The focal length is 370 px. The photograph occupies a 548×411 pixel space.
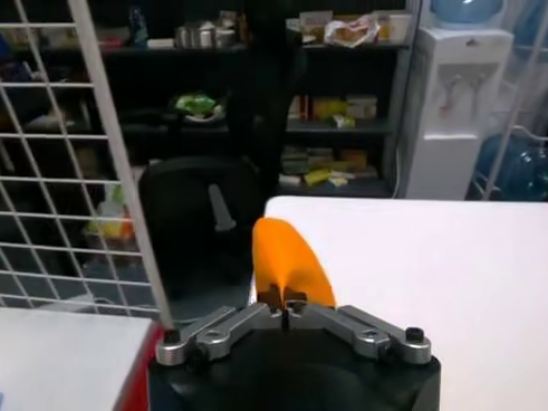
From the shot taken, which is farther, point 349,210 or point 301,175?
point 301,175

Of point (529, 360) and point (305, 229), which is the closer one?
point (529, 360)

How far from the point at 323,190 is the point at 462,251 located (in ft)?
4.536

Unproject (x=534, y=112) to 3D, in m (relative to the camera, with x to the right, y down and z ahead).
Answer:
(1.349, -0.483, 1.929)

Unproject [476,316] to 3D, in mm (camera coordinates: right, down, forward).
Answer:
(253, 139, 462)

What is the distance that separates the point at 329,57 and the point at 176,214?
43.68 inches

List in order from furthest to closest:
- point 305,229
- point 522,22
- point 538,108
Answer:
point 538,108, point 522,22, point 305,229

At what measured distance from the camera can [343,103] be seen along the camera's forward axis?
6.090ft

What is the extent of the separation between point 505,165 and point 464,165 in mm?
197

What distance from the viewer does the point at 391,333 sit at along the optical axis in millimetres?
167

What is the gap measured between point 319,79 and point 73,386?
171.1cm

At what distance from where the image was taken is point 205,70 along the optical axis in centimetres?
183.1

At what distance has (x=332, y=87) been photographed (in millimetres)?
1850

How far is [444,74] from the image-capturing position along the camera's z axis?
4.974 ft

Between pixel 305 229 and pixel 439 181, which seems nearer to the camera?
pixel 305 229

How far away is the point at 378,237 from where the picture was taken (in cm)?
59.5

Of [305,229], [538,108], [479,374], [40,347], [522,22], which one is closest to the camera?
[479,374]

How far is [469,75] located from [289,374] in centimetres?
169.5

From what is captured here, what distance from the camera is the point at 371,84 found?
1.830m

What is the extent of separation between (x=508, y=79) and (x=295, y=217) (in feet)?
5.456

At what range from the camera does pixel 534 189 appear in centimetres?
170.2

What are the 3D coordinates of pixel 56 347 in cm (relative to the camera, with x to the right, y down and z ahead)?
(-27.8, 18.1, 45.4)

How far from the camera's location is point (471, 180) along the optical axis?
1.965m
